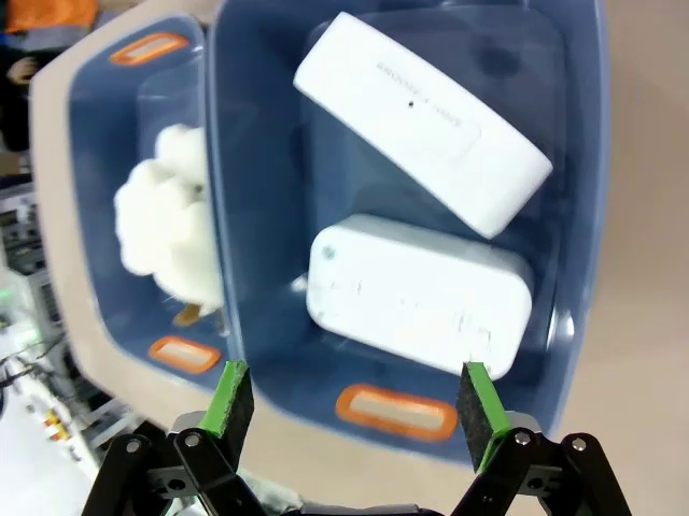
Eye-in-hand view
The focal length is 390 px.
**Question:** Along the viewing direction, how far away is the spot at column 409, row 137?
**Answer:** About 0.179 m.

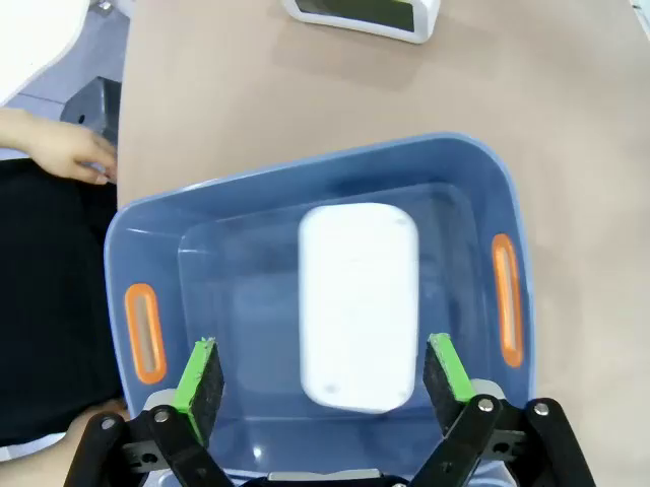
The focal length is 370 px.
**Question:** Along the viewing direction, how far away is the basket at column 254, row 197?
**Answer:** About 0.265 m.

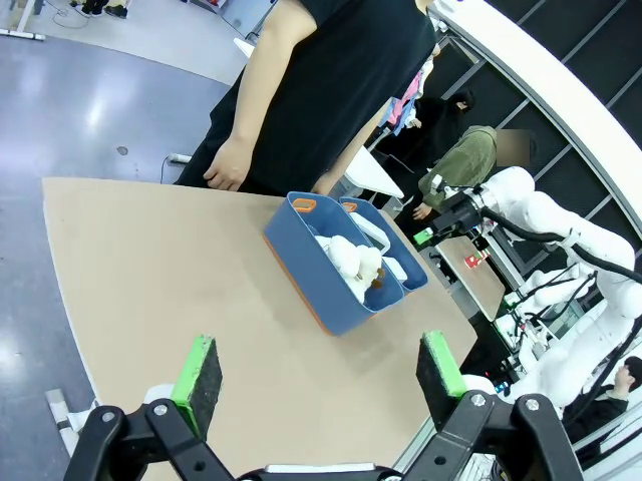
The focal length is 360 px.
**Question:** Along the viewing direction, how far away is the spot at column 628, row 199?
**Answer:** About 3.207 m.

